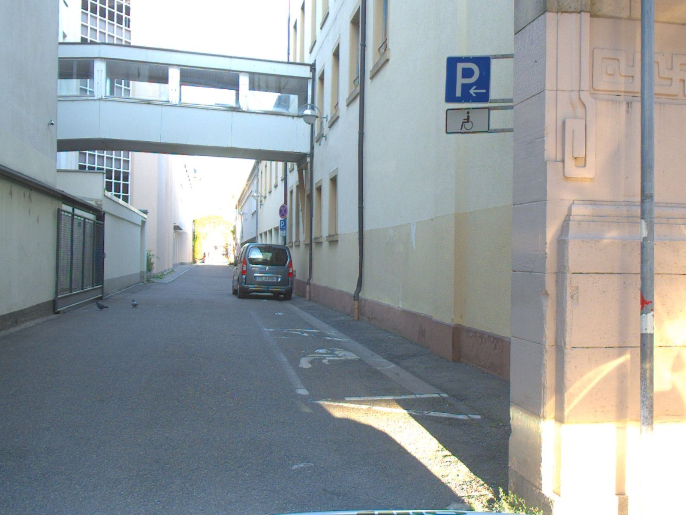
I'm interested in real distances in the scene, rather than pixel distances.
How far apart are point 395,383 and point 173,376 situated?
91.1 inches

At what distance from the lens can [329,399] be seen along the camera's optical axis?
631 cm

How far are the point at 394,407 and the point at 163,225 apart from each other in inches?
1490

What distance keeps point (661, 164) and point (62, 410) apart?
15.7ft

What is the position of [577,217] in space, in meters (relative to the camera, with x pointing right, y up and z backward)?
(1.17, 0.19, -3.40)

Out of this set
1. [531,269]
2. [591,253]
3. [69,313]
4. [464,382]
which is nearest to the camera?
[591,253]

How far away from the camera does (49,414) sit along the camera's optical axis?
557 centimetres

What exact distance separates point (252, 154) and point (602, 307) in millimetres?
20190

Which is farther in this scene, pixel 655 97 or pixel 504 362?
pixel 504 362

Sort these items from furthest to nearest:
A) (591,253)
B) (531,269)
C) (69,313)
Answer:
(69,313)
(531,269)
(591,253)

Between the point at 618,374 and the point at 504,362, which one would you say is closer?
the point at 618,374

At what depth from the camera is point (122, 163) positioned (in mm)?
37217

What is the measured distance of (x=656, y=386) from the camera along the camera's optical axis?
3.16 m

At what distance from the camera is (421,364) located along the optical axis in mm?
8305

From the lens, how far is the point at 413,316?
415 inches

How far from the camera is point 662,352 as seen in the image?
337 centimetres

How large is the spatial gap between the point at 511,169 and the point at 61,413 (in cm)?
472

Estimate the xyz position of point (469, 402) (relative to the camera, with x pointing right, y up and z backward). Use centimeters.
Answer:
(114, -124, -619)

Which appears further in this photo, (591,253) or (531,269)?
(531,269)

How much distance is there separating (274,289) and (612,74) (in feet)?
64.7

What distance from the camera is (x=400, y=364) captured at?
27.9 ft

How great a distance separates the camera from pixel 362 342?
11008 millimetres

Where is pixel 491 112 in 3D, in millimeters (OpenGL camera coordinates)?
(1356, 1257, -6246)
